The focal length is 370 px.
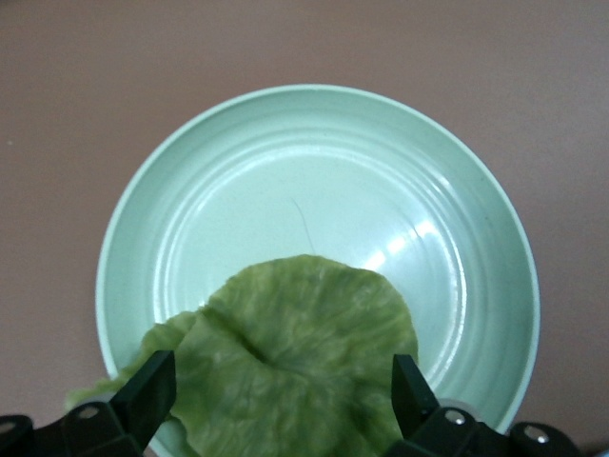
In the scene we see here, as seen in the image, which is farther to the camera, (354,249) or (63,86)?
(63,86)

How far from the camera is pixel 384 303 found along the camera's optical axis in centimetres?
17.1

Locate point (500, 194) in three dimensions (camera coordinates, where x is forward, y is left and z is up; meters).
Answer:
(0.191, -0.100, 0.020)

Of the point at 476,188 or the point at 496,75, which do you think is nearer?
the point at 476,188

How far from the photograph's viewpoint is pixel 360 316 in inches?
6.66

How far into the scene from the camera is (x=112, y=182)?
0.20m

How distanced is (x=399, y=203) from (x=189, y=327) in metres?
0.12

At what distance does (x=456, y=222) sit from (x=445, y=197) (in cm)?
1.5

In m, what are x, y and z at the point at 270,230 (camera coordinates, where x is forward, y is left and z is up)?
(0.191, 0.019, 0.001)

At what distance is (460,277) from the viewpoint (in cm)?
19.0

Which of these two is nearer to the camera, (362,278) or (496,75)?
(362,278)

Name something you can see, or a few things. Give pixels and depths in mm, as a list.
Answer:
- plate (314, 182): 202 mm

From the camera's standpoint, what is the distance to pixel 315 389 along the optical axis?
0.15 metres

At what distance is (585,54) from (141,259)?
0.32m

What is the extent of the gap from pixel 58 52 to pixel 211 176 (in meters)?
0.14

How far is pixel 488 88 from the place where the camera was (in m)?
0.24

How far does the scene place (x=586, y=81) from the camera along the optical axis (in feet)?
0.83

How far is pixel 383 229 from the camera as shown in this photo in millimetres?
197
